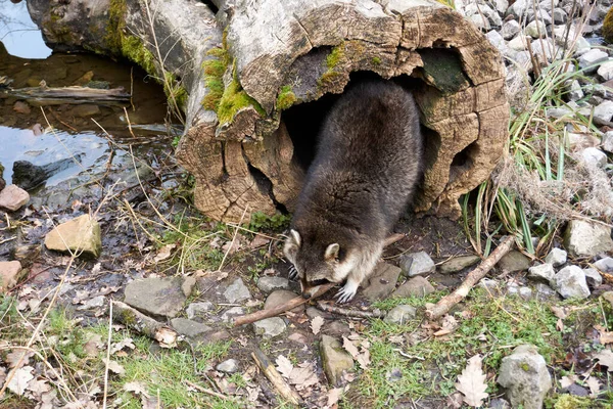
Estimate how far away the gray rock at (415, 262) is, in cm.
467.6
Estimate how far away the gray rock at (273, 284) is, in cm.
457.0
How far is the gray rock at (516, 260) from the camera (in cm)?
463.7
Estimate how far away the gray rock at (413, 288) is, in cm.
446.1
